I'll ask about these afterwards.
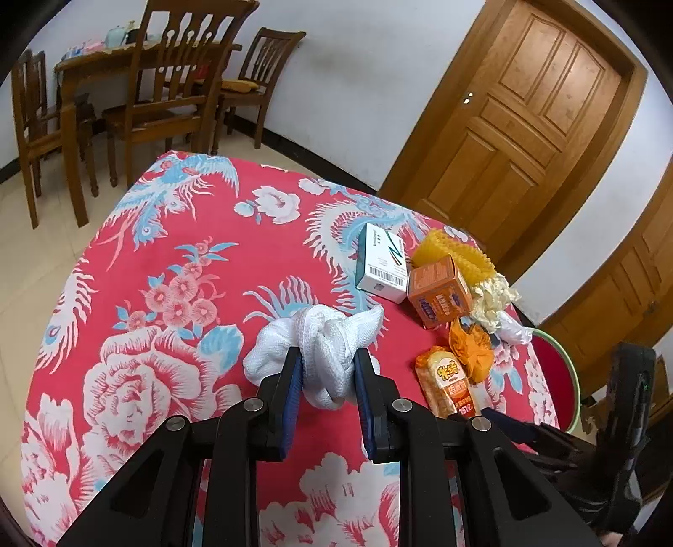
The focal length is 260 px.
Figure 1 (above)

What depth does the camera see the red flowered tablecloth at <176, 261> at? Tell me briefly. It's roughly 18.6 centimetres from the lens.
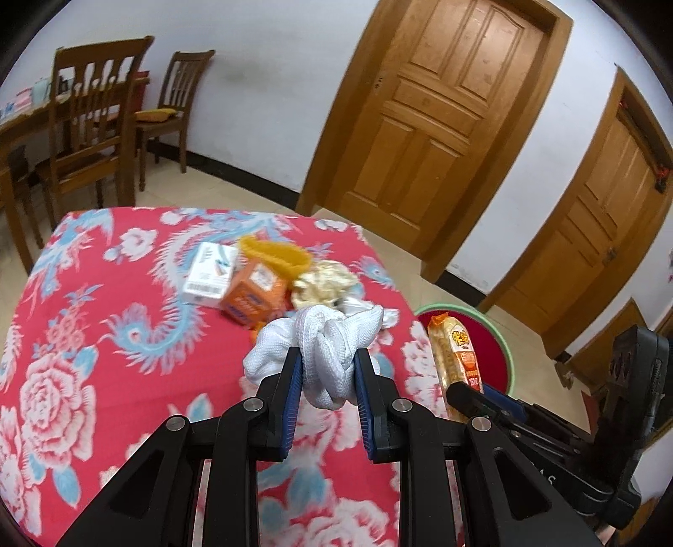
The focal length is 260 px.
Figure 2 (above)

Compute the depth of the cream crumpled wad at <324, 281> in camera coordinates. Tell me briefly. 27.7 centimetres, roughly.
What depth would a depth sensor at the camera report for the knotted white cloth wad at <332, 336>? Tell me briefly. The knotted white cloth wad at <332, 336> sits about 11.2 centimetres away.
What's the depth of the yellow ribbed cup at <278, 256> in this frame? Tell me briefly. Approximately 26.3 centimetres.
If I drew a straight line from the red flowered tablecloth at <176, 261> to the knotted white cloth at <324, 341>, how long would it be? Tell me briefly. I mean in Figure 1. Somewhere around 15.1 centimetres.
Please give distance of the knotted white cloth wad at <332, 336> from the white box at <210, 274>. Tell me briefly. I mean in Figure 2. 21.3 centimetres or so.
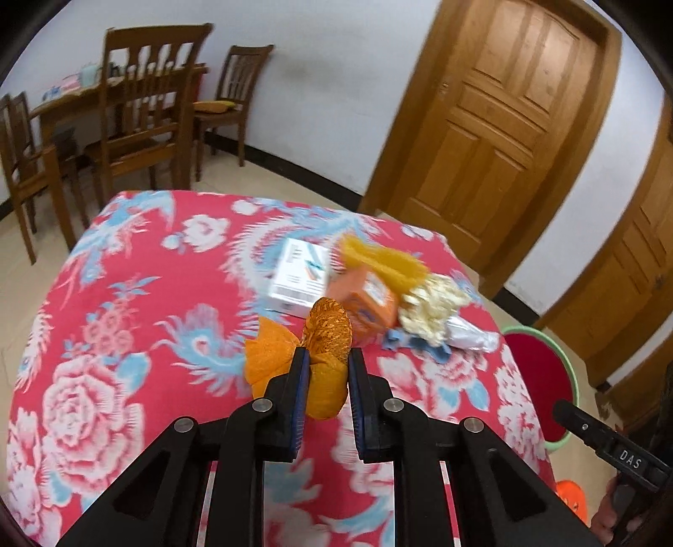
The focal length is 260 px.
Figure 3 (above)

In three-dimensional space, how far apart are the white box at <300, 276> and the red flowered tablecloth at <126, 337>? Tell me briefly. About 17.3 centimetres, straight-line.
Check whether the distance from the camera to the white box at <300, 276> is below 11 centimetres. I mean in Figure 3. no
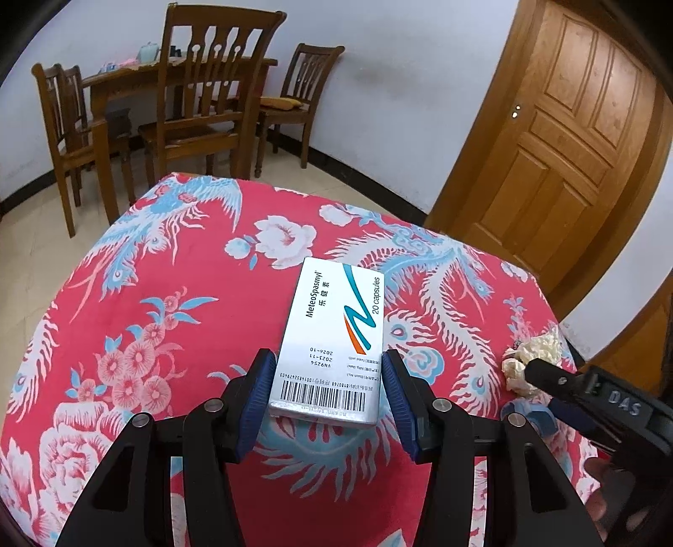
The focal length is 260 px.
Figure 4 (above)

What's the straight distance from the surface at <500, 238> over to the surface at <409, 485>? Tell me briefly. approx 155.7 centimetres
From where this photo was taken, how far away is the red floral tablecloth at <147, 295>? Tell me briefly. Roughly 15.3 centimetres.
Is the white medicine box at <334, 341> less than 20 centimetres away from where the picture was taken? yes
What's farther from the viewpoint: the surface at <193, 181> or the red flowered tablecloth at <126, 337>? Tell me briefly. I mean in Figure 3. I think the surface at <193, 181>.
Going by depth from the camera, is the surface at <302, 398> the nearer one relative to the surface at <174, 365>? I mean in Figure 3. yes
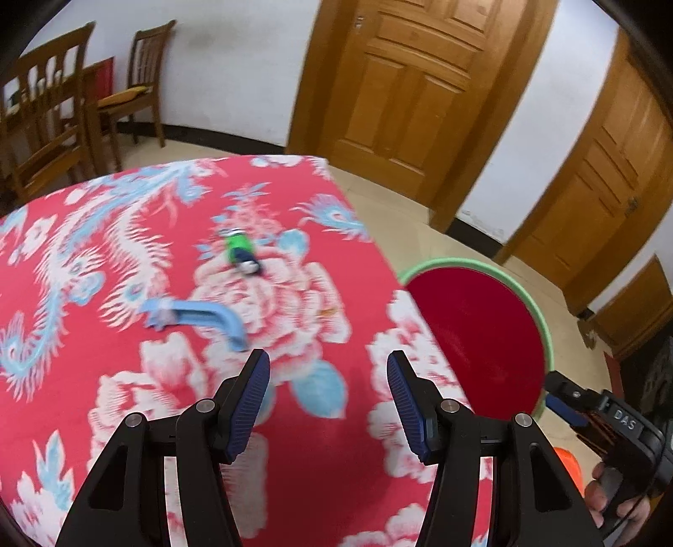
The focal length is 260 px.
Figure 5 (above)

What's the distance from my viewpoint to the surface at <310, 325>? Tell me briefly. I'd estimate 17.8 centimetres.
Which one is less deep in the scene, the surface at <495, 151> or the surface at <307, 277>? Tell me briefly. The nearer one is the surface at <307, 277>.
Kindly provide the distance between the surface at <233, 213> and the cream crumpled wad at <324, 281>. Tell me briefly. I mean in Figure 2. roughly 23.2 centimetres
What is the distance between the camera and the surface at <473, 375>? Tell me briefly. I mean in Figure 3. The camera is 24.4 centimetres from the surface at <473, 375>.
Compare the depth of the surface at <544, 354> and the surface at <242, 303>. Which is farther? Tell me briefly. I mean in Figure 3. The surface at <544, 354> is the more distant one.
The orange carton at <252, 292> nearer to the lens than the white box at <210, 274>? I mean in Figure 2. yes
